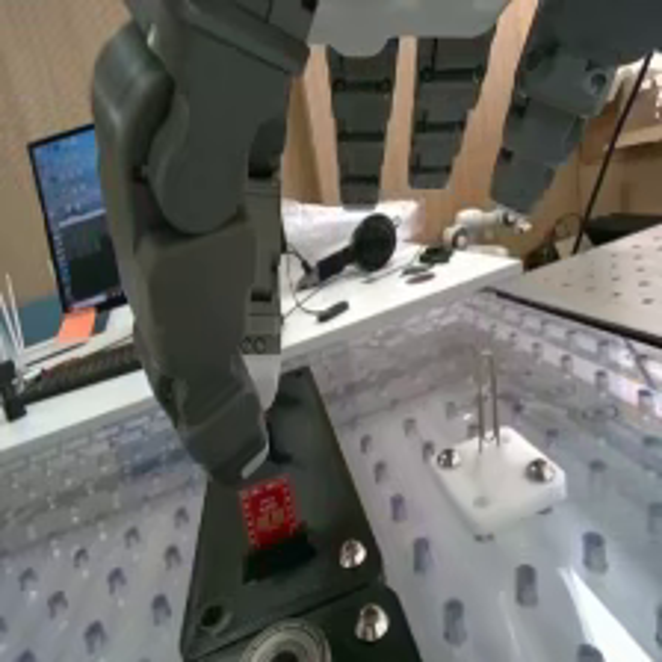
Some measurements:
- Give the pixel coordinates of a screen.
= column 81, row 214
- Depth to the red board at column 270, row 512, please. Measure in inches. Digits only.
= 5.9
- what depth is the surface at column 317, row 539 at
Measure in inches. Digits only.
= 6.0
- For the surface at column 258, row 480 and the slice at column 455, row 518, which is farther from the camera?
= not in view
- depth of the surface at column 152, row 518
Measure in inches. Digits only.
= 8.3
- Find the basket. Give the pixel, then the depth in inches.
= no basket in view
